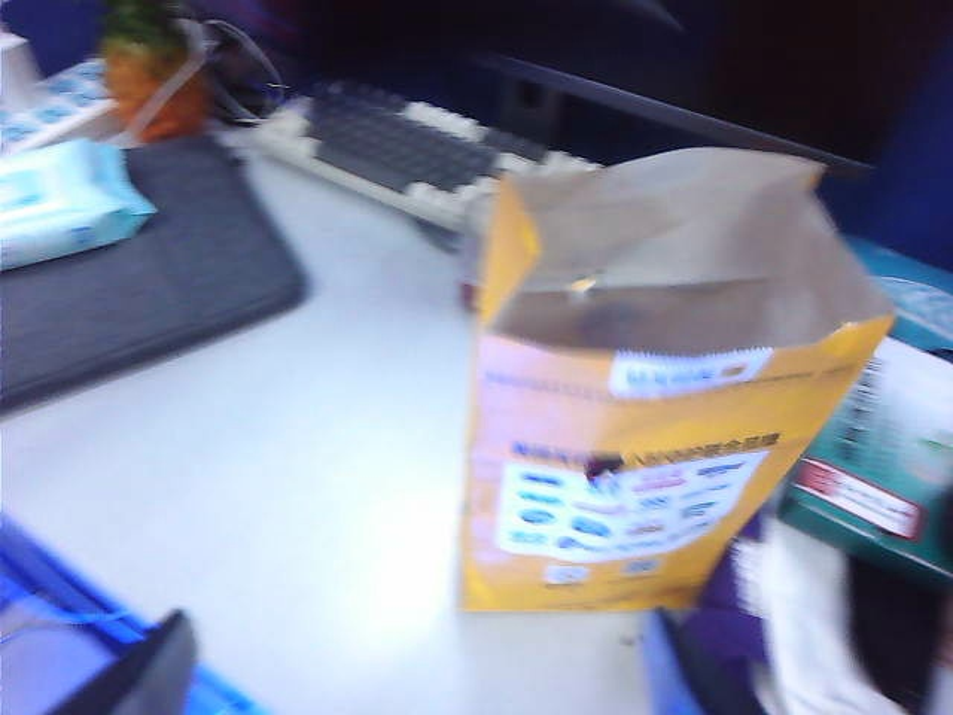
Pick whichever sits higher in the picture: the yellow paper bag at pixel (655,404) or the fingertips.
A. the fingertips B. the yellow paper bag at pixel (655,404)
B.
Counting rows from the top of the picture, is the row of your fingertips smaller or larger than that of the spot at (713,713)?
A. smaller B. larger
A.
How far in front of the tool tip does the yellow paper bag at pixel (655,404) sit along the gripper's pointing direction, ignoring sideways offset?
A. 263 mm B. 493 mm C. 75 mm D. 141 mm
D.
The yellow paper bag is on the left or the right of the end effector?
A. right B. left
A.
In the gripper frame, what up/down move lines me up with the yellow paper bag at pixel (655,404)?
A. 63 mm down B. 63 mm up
A.
